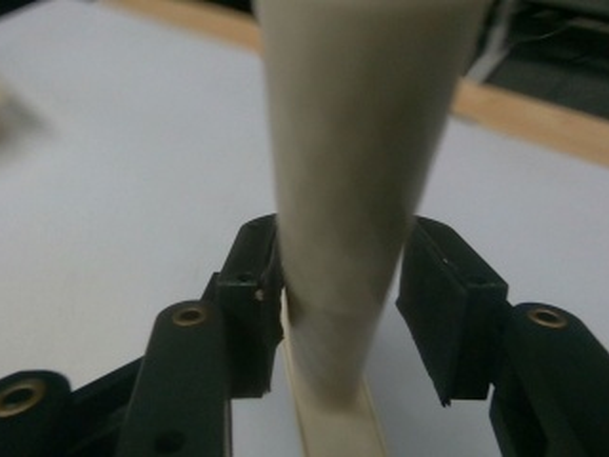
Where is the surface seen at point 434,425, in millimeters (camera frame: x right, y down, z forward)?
(65, 98, 206)

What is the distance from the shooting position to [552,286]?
0.26 meters

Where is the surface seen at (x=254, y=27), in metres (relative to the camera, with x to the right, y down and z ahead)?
(-0.065, -0.258, 0.529)

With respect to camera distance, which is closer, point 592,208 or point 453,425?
point 453,425

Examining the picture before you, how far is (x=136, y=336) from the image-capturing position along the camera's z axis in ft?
0.79

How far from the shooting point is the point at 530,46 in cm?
170.5

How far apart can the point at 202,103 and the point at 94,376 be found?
25.8cm

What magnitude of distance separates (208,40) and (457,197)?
335 mm

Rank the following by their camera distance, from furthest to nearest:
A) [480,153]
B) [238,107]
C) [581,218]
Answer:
1. [238,107]
2. [480,153]
3. [581,218]

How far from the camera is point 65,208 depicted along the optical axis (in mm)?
306

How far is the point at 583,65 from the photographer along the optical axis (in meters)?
1.61

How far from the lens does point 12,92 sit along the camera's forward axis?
41.0cm

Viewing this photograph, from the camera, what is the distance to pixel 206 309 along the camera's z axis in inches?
2.78

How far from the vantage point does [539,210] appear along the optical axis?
295 mm

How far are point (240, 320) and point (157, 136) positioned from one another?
0.32 metres

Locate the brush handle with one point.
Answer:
[356,172]

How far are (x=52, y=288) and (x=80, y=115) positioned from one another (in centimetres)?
19.3

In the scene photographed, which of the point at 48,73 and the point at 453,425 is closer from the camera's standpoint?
the point at 453,425
